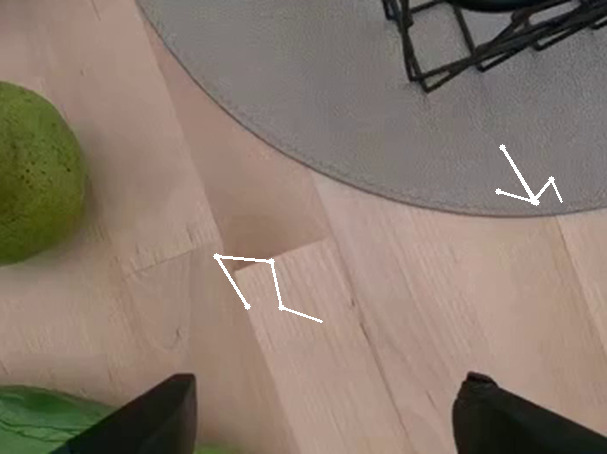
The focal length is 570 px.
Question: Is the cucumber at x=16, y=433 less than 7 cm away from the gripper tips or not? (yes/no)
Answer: No.

